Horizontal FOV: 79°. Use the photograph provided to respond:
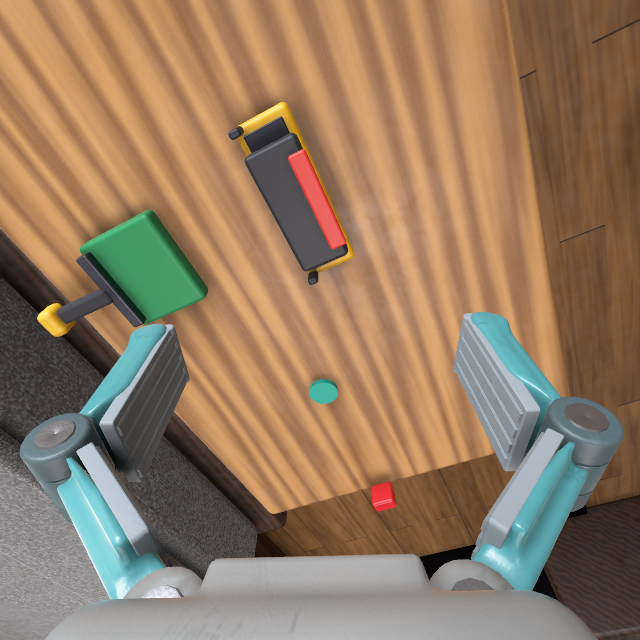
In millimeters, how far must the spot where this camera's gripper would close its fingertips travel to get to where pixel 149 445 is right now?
61

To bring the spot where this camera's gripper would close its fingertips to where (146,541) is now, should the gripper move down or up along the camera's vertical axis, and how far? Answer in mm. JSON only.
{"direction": "down", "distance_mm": 32}

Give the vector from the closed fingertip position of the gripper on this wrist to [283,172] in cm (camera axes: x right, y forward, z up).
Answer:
(-3.4, 22.9, 14.9)

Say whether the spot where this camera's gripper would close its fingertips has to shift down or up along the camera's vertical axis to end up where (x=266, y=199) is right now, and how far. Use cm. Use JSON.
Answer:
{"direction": "up", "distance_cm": 12.8}

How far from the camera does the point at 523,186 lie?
43.3 cm

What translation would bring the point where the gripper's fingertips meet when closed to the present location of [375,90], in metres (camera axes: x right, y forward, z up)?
(0.055, 0.247, 0.237)

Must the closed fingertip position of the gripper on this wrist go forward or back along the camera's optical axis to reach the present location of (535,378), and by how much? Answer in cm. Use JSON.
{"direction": "back", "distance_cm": 3.7}

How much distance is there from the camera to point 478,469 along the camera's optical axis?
1.82 metres

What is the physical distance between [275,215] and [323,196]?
5.3 cm

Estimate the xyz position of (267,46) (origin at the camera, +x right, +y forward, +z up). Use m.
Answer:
(-0.049, 0.363, 0.258)

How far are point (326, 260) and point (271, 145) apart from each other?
12.5cm

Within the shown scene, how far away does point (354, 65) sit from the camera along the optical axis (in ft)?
1.22

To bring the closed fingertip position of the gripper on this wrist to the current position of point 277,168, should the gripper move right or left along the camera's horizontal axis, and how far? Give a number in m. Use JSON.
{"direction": "left", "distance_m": 0.040}

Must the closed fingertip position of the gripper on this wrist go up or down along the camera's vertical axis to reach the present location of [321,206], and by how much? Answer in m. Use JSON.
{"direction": "up", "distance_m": 0.119}

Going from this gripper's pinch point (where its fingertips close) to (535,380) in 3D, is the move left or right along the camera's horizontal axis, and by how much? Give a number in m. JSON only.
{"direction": "right", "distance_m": 0.055}

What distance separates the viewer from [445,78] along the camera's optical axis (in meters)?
0.38

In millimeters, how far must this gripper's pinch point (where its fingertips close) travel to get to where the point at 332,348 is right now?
422

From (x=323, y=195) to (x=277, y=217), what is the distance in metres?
0.05

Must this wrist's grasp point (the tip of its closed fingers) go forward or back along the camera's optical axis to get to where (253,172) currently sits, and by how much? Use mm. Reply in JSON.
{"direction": "forward", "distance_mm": 229}

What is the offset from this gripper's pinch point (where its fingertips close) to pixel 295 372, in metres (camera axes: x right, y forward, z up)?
(-0.037, 0.445, -0.070)
